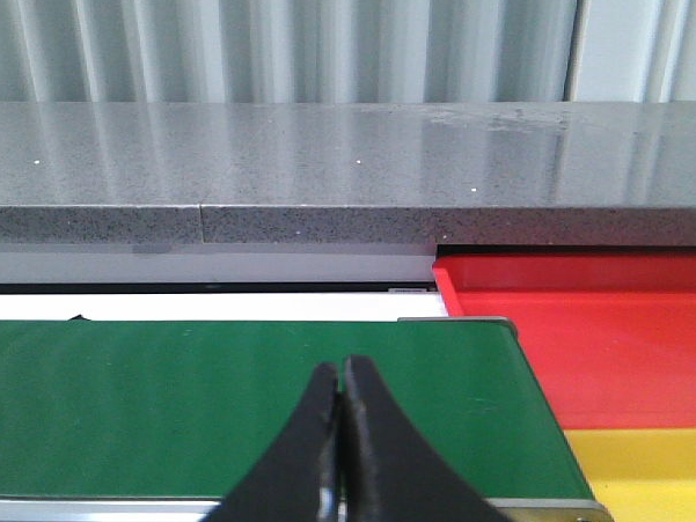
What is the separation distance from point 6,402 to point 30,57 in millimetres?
870

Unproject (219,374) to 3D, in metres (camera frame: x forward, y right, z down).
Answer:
(0.327, -0.074, 0.065)

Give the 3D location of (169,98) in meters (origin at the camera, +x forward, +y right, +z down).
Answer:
(1.023, -0.322, -0.293)

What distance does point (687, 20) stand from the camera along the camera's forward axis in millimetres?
951

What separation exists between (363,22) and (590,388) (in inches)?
30.03

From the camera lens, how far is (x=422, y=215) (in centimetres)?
51.8

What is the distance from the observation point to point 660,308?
52.0 cm

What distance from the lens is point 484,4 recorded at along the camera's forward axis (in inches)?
37.66

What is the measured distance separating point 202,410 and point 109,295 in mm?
306

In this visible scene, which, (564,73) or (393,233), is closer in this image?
(393,233)

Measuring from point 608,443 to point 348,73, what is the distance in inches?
31.49

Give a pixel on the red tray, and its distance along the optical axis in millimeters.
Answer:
[596, 330], 489 millimeters

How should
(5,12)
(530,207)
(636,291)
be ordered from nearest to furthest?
(530,207) → (636,291) → (5,12)

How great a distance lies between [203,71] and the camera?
995 millimetres

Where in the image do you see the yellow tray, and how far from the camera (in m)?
(656, 469), 0.336 m

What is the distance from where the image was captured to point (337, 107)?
0.992 metres

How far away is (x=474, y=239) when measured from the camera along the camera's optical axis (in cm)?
52.3

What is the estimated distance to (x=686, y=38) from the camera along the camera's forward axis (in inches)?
37.99

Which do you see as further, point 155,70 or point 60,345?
point 155,70
